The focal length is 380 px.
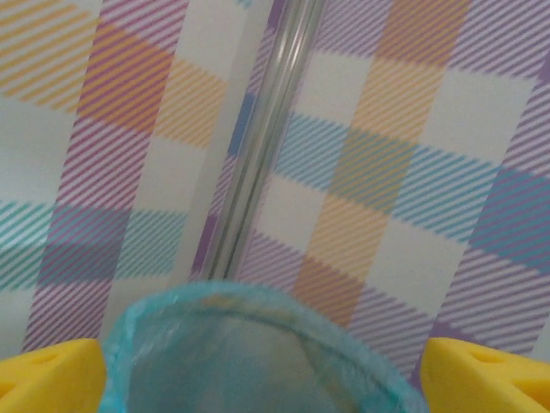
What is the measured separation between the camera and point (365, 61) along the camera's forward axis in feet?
1.586

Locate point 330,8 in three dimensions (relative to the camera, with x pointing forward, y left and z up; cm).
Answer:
(51.3, -7.3, 26.3)

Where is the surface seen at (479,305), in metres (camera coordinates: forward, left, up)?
(0.402, -0.212, -0.103)

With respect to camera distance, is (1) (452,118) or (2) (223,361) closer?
(2) (223,361)

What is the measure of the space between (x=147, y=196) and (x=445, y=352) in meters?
0.406

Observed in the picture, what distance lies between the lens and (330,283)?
49.4 cm

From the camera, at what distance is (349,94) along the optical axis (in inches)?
19.41

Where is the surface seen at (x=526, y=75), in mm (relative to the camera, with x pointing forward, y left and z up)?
(390, -250, 130)

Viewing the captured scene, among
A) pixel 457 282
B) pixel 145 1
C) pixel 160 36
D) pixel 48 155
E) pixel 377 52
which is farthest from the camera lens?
pixel 377 52

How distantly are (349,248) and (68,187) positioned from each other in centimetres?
32.5

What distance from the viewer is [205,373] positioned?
39.3 centimetres

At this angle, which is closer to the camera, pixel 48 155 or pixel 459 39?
pixel 48 155

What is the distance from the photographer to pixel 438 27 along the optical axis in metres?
0.438

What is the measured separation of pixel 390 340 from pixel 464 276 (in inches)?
4.39

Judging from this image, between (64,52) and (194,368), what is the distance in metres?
0.319

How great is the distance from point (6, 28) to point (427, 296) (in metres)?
0.465

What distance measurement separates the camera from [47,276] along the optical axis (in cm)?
37.4

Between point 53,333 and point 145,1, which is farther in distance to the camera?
point 53,333

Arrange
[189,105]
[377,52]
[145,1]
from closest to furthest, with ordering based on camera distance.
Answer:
[145,1]
[189,105]
[377,52]

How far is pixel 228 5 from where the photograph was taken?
0.440 meters

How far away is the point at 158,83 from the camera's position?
0.402m

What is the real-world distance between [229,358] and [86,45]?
33.3 cm

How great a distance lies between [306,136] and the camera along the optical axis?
1.721ft
